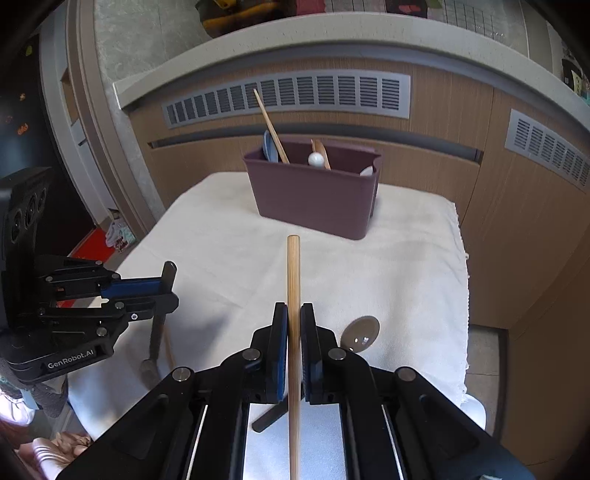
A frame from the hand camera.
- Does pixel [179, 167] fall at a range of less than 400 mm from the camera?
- no
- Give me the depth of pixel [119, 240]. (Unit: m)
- Its depth is about 1.19 m.
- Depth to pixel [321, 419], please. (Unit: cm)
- Pixel [321, 419] sits about 18 cm away.
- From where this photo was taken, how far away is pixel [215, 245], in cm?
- Around 35 cm.
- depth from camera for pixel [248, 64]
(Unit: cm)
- 31 cm from the camera.
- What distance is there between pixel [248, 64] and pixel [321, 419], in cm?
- My estimate is 53 cm.
